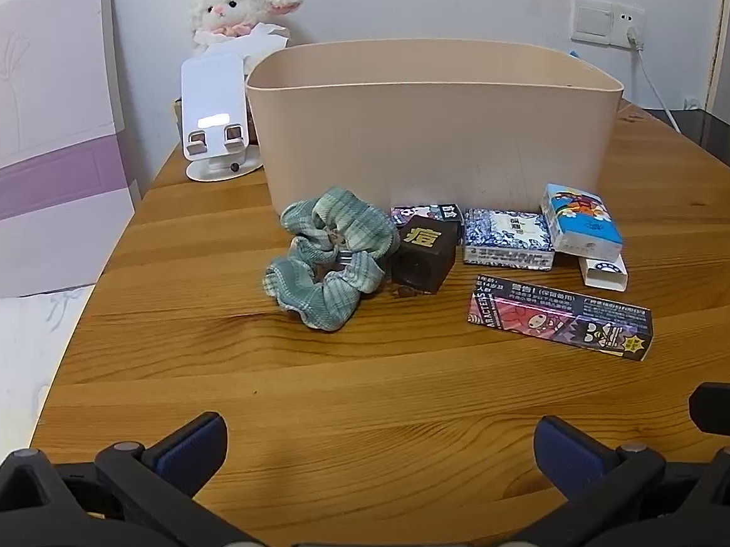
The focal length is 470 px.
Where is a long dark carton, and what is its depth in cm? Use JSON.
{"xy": [561, 317], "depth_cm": 25.6}
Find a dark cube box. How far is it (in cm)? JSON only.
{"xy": [423, 253], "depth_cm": 29.3}
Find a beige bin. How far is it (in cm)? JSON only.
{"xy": [438, 130], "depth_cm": 30.8}
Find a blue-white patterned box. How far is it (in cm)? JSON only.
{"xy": [509, 239], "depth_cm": 31.7}
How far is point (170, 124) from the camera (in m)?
0.723
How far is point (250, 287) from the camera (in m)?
0.321
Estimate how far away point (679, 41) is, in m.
0.728
